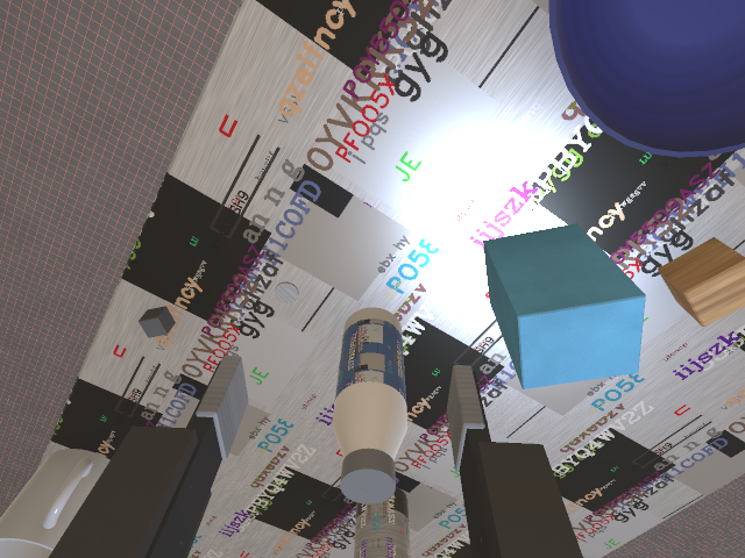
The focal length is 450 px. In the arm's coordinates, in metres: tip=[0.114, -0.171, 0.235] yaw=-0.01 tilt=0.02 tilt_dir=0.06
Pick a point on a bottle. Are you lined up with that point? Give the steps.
Bottle: at (370, 405)
Where the gripper would land: (365, 191)
Error right in the image ≈ 0.008 m
Error up in the image ≈ -0.096 m
Image right, in the arm's axes = (cos(yaw), sin(yaw)) = (cos(-0.01), sin(-0.01)) = (1.000, -0.010)
Image up, in the arm's axes = (-sin(yaw), cos(yaw)) = (0.010, 1.000)
Move = error right × image right + error up × image up = 0.008 × (1.000, -0.010) + (-0.096) × (0.010, 1.000) = (0.007, -0.096) m
New position = tip + move = (0.114, -0.171) + (0.007, -0.096) = (0.121, -0.267) m
Length of the move = √(0.007² + (-0.096)²) = 0.096 m
Lined up (within 0.02 m)? 0.096 ≥ 0.02, so no
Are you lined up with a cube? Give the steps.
Cube: at (157, 322)
Where the gripper would land: (365, 191)
Error right in the image ≈ -0.157 m
Error up in the image ≈ -0.103 m
Image right, in the arm's axes = (cos(yaw), sin(yaw)) = (cos(-0.01), sin(-0.01)) = (1.000, -0.010)
Image up, in the arm's axes = (-sin(yaw), cos(yaw)) = (0.010, 1.000)
Move = error right × image right + error up × image up = -0.157 × (1.000, -0.010) + (-0.103) × (0.010, 1.000) = (-0.158, -0.101) m
New position = tip + move = (0.114, -0.171) + (-0.158, -0.101) = (-0.044, -0.272) m
Length of the move = √((-0.158)² + (-0.101)²) = 0.188 m
Lined up (within 0.02 m)? 0.188 ≥ 0.02, so no
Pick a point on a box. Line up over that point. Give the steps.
Box: at (563, 307)
Where the gripper would land: (365, 191)
Error right in the image ≈ 0.108 m
Error up in the image ≈ -0.028 m
Image right, in the arm's axes = (cos(yaw), sin(yaw)) = (cos(-0.01), sin(-0.01)) = (1.000, -0.010)
Image up, in the arm's axes = (-sin(yaw), cos(yaw)) = (0.010, 1.000)
Move = error right × image right + error up × image up = 0.108 × (1.000, -0.010) + (-0.028) × (0.010, 1.000) = (0.108, -0.029) m
New position = tip + move = (0.114, -0.171) + (0.108, -0.029) = (0.222, -0.200) m
Length of the move = √(0.108² + (-0.029)²) = 0.112 m
Lined up already (within 0.02 m)? 0.112 ≥ 0.02, so no
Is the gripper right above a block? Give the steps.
Block: at (707, 280)
Where the gripper would land: (365, 191)
Error right in the image ≈ 0.226 m
Error up in the image ≈ -0.043 m
Image right, in the arm's axes = (cos(yaw), sin(yaw)) = (cos(-0.01), sin(-0.01)) = (1.000, -0.010)
Image up, in the arm's axes = (-sin(yaw), cos(yaw)) = (0.010, 1.000)
Move = error right × image right + error up × image up = 0.226 × (1.000, -0.010) + (-0.043) × (0.010, 1.000) = (0.226, -0.045) m
New position = tip + move = (0.114, -0.171) + (0.226, -0.045) = (0.340, -0.216) m
Length of the move = √(0.226² + (-0.045)²) = 0.230 m
Lined up (within 0.02 m)? 0.230 ≥ 0.02, so no
